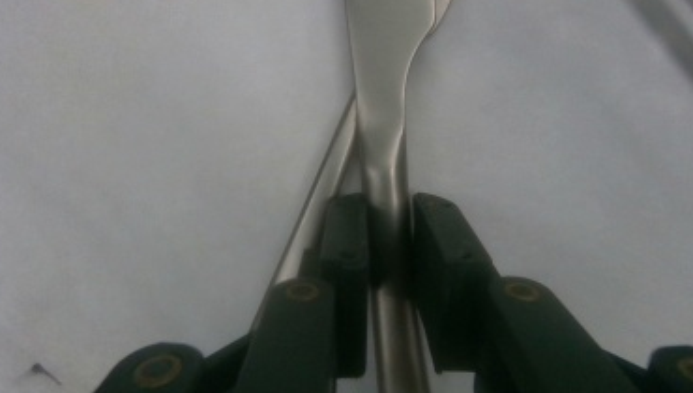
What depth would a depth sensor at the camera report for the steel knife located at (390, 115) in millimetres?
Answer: ~87 mm
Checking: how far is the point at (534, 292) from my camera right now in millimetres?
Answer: ~65 mm
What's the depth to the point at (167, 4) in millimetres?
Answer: ~108 mm
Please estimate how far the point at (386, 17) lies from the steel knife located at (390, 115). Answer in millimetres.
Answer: ~21 mm
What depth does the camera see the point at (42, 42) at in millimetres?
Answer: ~110 mm
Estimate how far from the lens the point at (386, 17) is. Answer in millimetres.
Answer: ~86 mm
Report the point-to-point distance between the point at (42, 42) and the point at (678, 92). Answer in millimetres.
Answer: ~170 mm
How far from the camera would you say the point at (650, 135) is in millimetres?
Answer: ~107 mm
